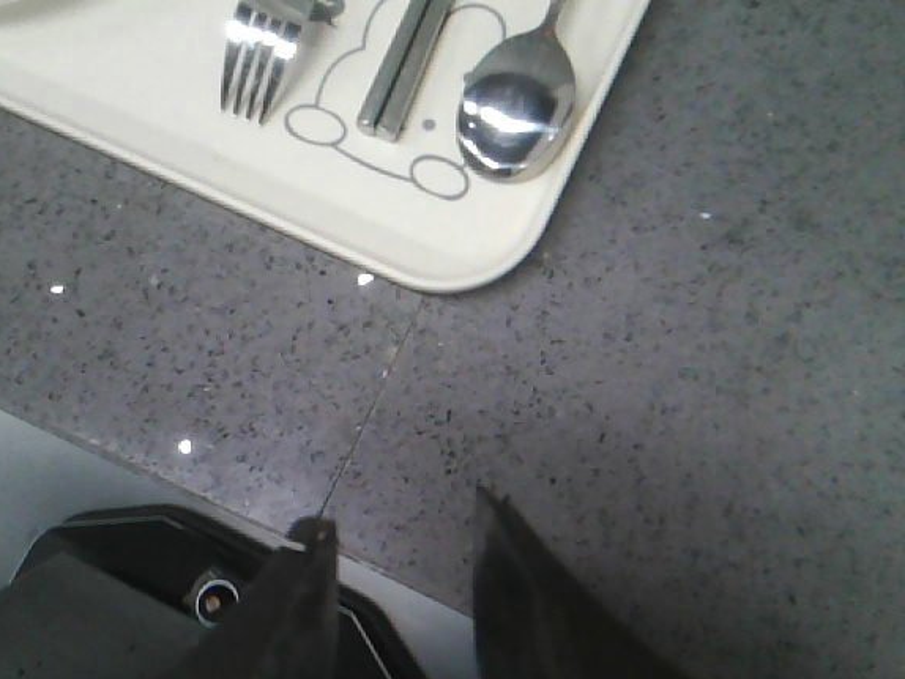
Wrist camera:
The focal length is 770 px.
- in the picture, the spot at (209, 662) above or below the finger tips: below
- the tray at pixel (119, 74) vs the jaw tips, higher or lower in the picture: higher
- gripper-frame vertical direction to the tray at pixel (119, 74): up
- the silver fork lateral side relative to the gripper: left
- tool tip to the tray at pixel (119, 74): 23.1 cm
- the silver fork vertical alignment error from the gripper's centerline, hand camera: 8.4 cm up
